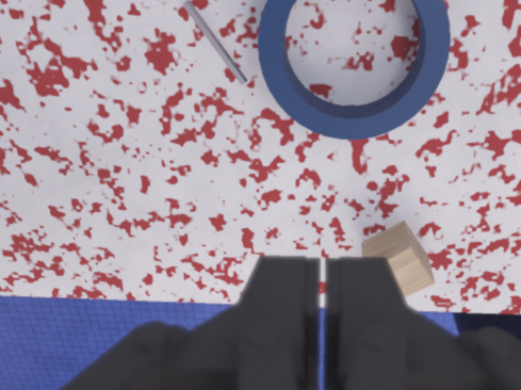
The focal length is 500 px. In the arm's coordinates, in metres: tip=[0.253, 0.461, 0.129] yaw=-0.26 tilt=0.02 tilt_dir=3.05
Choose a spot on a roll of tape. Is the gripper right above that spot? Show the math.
Roll of tape: at (383, 108)
Going straight down, the gripper lands at: (334, 48)
Offset right in the image ≈ 0.028 m
Offset up in the image ≈ -0.029 m
Image right, in the arm's axes = (cos(yaw), sin(yaw)) = (cos(-0.26), sin(-0.26)) = (0.966, -0.257)
Image up, in the arm's axes = (-sin(yaw), cos(yaw)) = (0.257, 0.966)
Move = offset right · image right + offset up · image up = 0.028 · (0.966, -0.257) + (-0.029) · (0.257, 0.966) = (0.020, -0.035) m
Target = tip + move = (0.253, 0.461) + (0.020, -0.035) = (0.273, 0.426) m
Distance to move = √(0.020² + (-0.035)²) = 0.040 m
Lined up (within 0.02 m)? 0.040 ≥ 0.02, so no
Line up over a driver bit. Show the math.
Driver bit: at (214, 42)
Going straight down, the gripper lands at: (334, 48)
Offset right in the image ≈ -0.068 m
Offset up in the image ≈ 0.004 m
Image right, in the arm's axes = (cos(yaw), sin(yaw)) = (cos(-0.26), sin(-0.26)) = (0.966, -0.257)
Image up, in the arm's axes = (-sin(yaw), cos(yaw)) = (0.257, 0.966)
Move = offset right · image right + offset up · image up = -0.068 · (0.966, -0.257) + 0.004 · (0.257, 0.966) = (-0.065, 0.021) m
Target = tip + move = (0.253, 0.461) + (-0.065, 0.021) = (0.188, 0.482) m
Distance to move = √((-0.065)² + 0.021²) = 0.068 m
Lined up already (within 0.02 m)? 0.068 ≥ 0.02, so no
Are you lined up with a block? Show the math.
Block: at (402, 257)
Going straight down, the gripper lands at: (334, 48)
Offset right in the image ≈ 0.046 m
Offset up in the image ≈ -0.120 m
Image right, in the arm's axes = (cos(yaw), sin(yaw)) = (cos(-0.26), sin(-0.26)) = (0.966, -0.257)
Image up, in the arm's axes = (-sin(yaw), cos(yaw)) = (0.257, 0.966)
Move = offset right · image right + offset up · image up = 0.046 · (0.966, -0.257) + (-0.120) · (0.257, 0.966) = (0.014, -0.128) m
Target = tip + move = (0.253, 0.461) + (0.014, -0.128) = (0.267, 0.333) m
Distance to move = √(0.014² + (-0.128)²) = 0.129 m
Lined up (within 0.02 m)? 0.129 ≥ 0.02, so no
